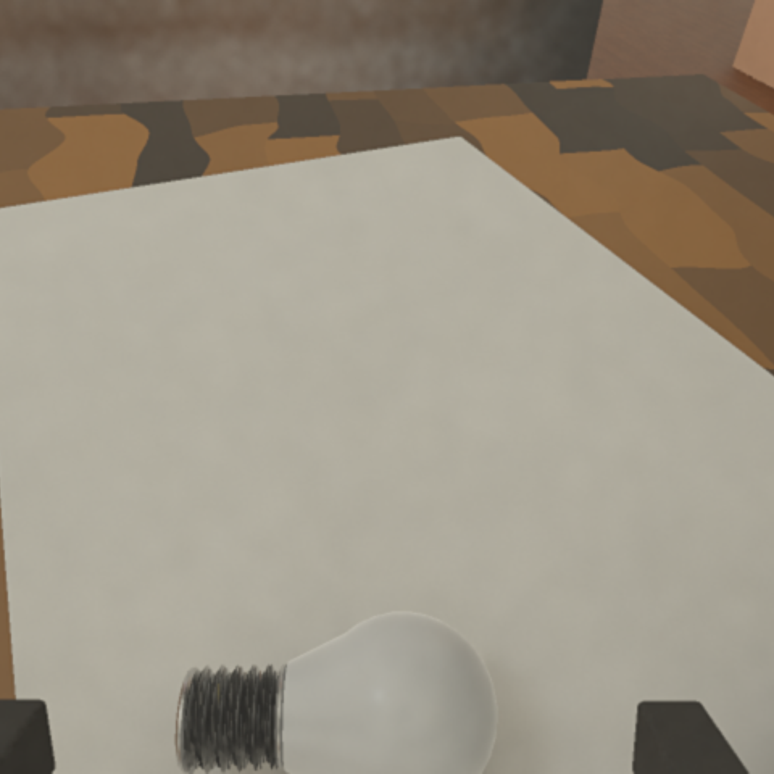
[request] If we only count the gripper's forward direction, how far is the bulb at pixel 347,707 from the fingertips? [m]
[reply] 0.012 m
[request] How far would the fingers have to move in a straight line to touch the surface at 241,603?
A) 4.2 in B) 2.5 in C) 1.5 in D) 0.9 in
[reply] B)
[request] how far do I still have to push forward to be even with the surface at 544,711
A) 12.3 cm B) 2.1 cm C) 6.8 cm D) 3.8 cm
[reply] D)
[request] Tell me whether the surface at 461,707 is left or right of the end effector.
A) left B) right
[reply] B)
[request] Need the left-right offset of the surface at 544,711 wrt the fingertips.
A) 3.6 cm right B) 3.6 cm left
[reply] A)
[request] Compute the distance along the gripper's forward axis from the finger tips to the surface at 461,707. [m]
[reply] 0.013 m
